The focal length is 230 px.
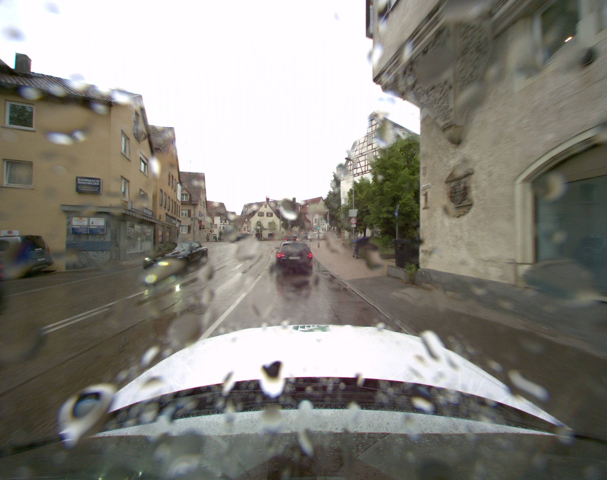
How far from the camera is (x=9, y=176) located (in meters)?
11.1

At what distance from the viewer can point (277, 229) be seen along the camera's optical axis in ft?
222

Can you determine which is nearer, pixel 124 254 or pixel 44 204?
pixel 44 204

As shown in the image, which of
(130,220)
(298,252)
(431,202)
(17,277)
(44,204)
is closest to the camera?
(17,277)

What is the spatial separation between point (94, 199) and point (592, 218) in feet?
59.5

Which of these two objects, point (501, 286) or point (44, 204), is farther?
point (44, 204)

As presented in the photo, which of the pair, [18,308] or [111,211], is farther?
[111,211]

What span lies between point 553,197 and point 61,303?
1096 cm

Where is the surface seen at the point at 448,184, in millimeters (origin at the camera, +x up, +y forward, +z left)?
(1334, 5692, -3533)

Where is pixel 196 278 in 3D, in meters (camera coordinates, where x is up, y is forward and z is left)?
(-1.58, 9.22, 4.50)

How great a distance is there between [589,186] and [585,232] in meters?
0.73

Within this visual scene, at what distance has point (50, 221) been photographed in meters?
11.5

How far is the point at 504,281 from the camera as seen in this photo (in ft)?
14.2

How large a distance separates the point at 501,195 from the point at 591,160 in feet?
4.00

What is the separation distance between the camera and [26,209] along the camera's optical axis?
36.6 feet

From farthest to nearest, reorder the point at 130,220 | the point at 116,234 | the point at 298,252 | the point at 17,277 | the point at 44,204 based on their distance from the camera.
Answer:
the point at 130,220 > the point at 116,234 > the point at 44,204 > the point at 298,252 > the point at 17,277

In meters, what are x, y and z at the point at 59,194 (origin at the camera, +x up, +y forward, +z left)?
(2.24, 11.60, 12.68)

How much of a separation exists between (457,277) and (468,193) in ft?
6.38

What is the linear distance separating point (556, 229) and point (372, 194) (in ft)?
45.1

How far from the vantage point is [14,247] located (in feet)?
13.3

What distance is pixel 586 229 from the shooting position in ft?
11.9

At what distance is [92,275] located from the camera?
9623 millimetres

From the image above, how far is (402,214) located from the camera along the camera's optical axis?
1632 cm
